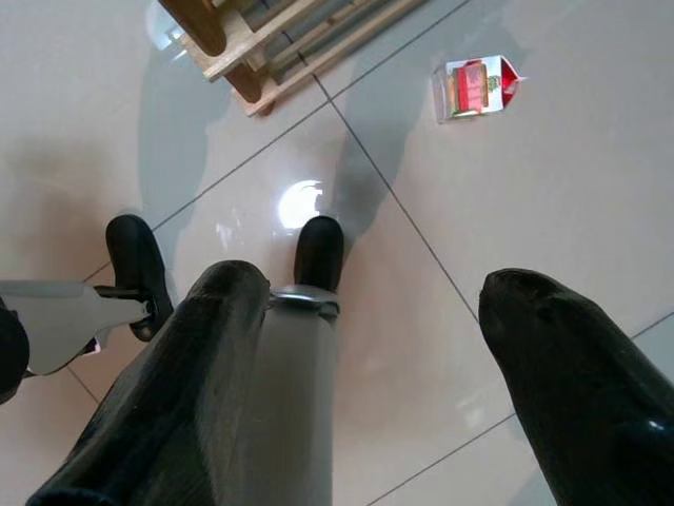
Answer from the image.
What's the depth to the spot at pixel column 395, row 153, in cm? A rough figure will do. 61 centimeters.
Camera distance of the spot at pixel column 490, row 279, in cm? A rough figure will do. 10 centimeters.
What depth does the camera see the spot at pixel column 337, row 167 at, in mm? 618 millimeters.
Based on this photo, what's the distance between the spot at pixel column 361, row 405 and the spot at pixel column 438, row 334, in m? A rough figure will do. 0.17 meters.
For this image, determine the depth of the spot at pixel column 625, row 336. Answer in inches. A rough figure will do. 3 inches.
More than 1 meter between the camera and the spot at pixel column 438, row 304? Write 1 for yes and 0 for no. 0
